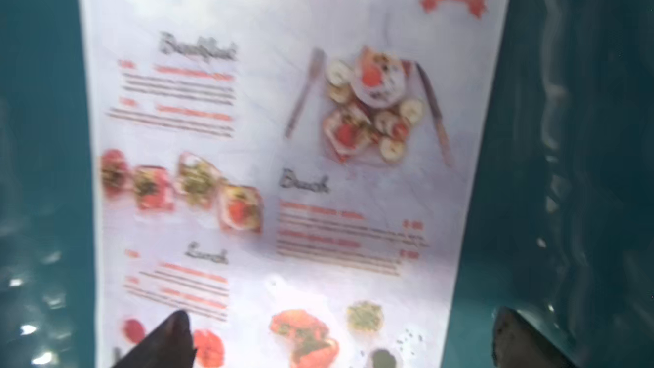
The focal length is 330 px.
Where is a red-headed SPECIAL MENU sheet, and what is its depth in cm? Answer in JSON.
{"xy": [291, 39], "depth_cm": 10.2}
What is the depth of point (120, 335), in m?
0.137
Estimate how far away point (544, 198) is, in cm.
10.0
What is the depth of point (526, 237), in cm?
10.2
